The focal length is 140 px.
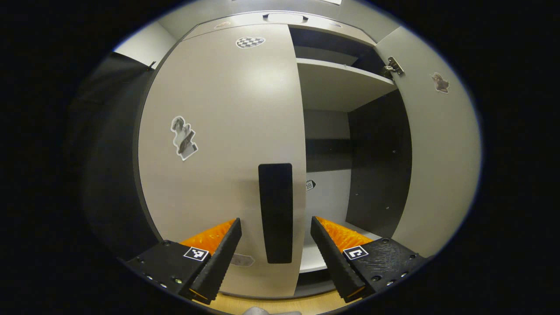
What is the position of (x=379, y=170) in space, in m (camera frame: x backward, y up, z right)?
(-0.312, -0.033, 0.275)

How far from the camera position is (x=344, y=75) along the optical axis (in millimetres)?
204

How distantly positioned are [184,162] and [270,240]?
0.152 metres

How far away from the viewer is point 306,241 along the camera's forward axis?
35.3 centimetres

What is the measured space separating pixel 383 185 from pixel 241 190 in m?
0.348

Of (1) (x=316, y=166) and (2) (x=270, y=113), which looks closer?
(2) (x=270, y=113)

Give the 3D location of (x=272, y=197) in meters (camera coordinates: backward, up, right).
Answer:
(-0.134, -0.043, -0.006)

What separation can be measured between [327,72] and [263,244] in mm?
348

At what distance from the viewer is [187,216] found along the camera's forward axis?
157 millimetres

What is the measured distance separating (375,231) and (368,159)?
253 mm

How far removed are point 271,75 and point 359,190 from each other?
448 millimetres

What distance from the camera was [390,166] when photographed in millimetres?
264

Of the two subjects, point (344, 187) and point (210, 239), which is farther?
point (344, 187)

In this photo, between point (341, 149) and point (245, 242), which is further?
point (341, 149)

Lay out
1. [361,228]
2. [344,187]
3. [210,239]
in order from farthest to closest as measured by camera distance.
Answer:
[344,187]
[361,228]
[210,239]

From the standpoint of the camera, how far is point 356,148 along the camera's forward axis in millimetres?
426

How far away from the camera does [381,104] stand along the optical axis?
26.4 cm

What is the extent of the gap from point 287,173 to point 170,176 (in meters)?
0.160

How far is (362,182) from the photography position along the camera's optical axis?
39.2cm

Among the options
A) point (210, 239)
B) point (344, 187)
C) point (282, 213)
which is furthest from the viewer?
point (344, 187)

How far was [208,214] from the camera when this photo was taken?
160 millimetres

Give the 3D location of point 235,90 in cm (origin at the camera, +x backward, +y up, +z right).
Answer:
(-15.6, 10.3, -5.7)

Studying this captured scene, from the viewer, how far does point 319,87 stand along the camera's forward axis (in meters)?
0.272
